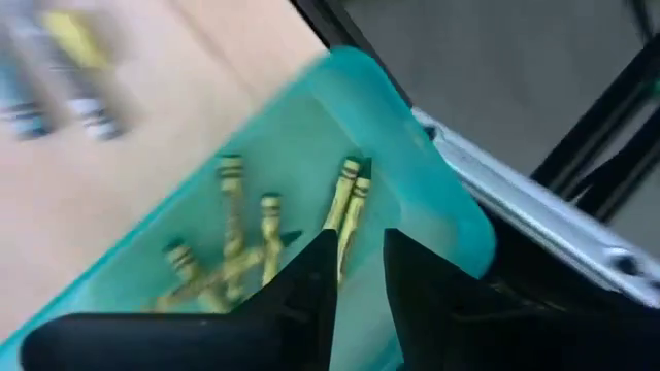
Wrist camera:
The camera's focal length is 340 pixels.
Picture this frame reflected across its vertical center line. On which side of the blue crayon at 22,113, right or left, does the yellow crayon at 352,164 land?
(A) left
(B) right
A
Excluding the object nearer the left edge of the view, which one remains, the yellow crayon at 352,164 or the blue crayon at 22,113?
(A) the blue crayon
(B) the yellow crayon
B
